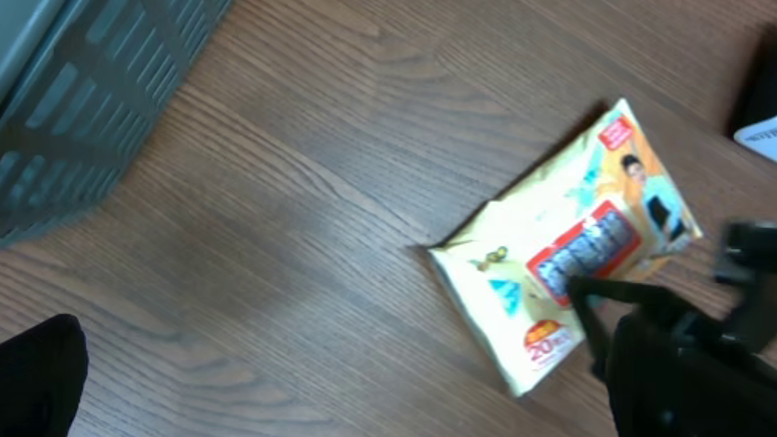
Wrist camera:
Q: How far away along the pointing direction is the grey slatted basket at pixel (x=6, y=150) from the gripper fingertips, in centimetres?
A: Roughly 7.5 centimetres.
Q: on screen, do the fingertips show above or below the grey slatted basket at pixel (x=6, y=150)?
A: In the photo, the fingertips are below the grey slatted basket at pixel (x=6, y=150).
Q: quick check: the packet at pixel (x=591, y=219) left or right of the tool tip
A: Looks like right.
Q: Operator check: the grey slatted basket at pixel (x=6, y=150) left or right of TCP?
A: Left, that's it.
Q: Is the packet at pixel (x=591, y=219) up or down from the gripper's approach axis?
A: Go down.
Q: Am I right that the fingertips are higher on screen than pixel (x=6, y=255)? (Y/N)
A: N.
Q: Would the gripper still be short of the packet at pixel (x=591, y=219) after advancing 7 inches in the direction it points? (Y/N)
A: Y
